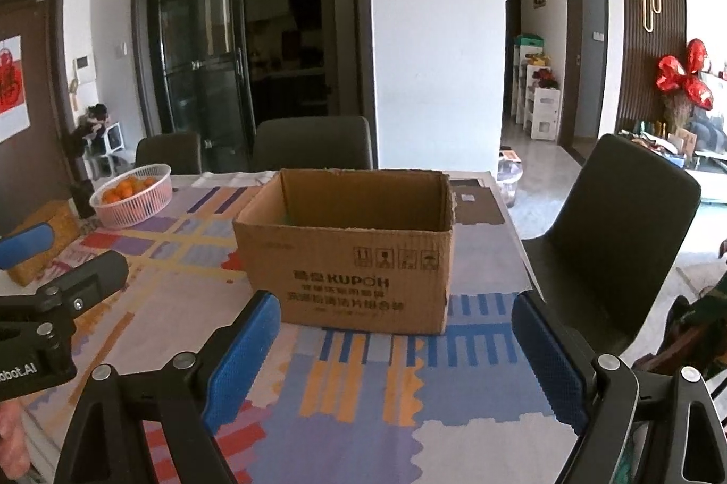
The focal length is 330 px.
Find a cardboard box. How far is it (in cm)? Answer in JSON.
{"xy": [348, 247], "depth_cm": 30.8}
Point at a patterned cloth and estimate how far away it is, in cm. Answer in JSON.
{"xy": [351, 427], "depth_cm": 25.9}
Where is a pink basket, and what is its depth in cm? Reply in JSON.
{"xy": [130, 211], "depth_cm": 57.9}
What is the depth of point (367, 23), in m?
1.306
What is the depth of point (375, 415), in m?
0.273
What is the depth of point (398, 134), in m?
1.540
